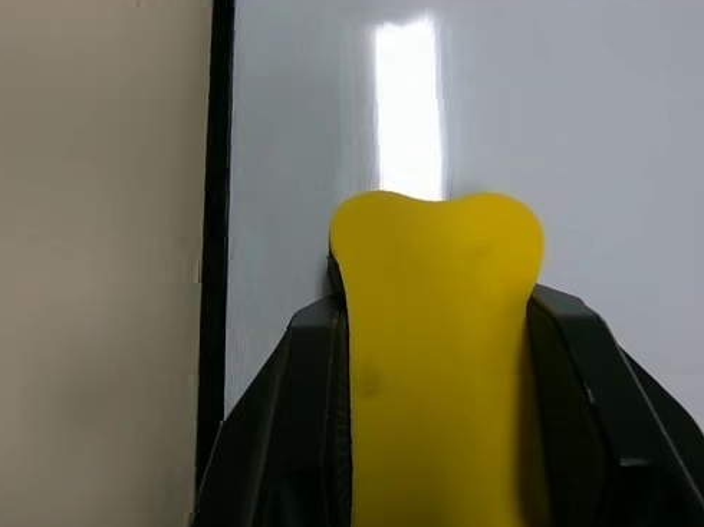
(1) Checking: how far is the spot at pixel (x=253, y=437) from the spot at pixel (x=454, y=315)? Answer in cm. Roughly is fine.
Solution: 4 cm
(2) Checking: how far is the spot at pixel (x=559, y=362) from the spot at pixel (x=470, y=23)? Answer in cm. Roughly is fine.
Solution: 8 cm
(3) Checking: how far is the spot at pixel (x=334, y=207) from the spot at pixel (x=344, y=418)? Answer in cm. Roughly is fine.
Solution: 5 cm
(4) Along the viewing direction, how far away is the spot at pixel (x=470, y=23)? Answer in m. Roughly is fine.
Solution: 0.12 m
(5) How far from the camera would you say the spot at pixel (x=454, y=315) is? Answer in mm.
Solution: 87 mm
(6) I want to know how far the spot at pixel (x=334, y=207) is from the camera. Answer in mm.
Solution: 109 mm
